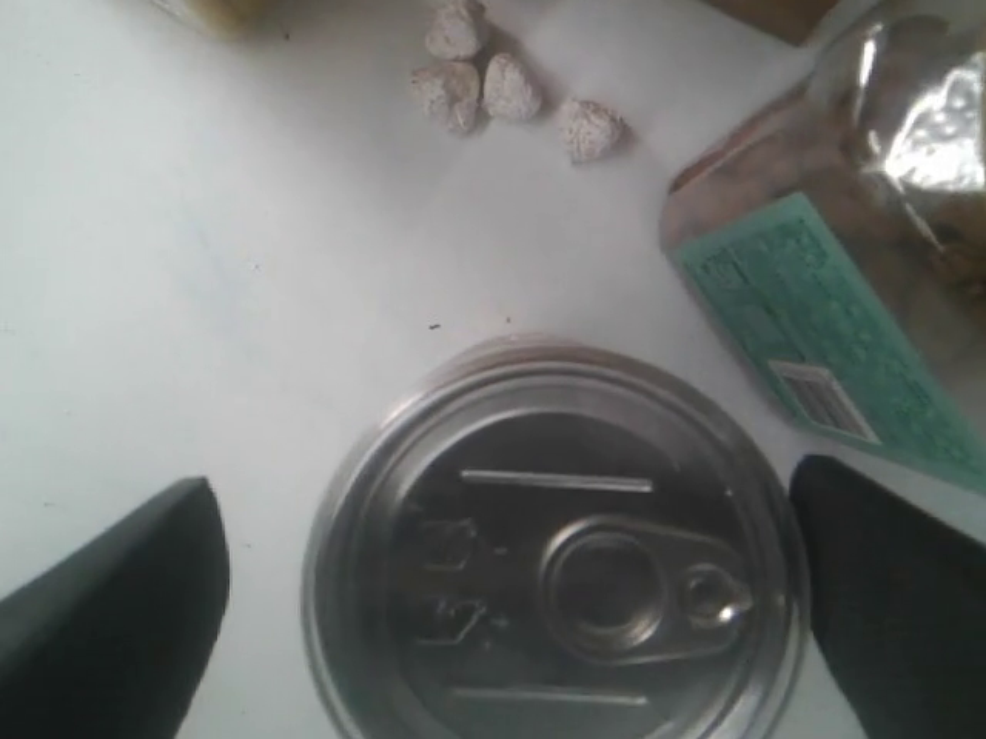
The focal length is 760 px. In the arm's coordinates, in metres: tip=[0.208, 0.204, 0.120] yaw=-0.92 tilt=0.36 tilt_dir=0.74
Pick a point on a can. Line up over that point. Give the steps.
Can: pixel (556, 570)
Going straight down, the gripper lands at: (487, 536)
Error right in the image ~ 0.009 m
Error up in the image ~ -0.001 m
Image right, in the arm's axes = (cos(yaw), sin(yaw)) = (cos(-0.92), sin(-0.92)) = (0.606, -0.796)
Image up, in the arm's axes = (-sin(yaw), cos(yaw)) = (0.796, 0.606)
Move = error right * image right + error up * image up = 0.009 * (0.606, -0.796) + (-0.001) * (0.796, 0.606) = (0.005, -0.008) m
New position = tip + move = (0.208, 0.204) + (0.005, -0.008) = (0.213, 0.196) m
Distance to move = sqrt(0.005**2 + (-0.008)**2) = 0.009 m
Lined up before moving (within 0.02 m)? 0.009 < 0.02, so yes
